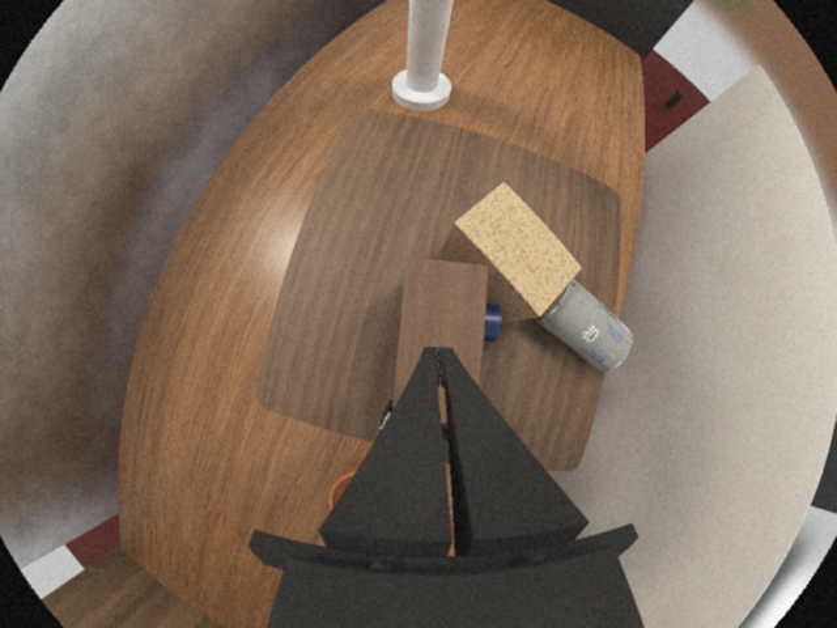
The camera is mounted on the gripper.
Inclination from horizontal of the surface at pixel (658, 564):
90°
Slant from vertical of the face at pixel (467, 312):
90°
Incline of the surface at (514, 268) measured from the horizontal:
0°
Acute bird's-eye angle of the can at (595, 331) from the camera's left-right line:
34°
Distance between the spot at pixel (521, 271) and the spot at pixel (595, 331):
12.4 centimeters
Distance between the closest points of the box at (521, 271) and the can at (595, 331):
0.5 centimeters
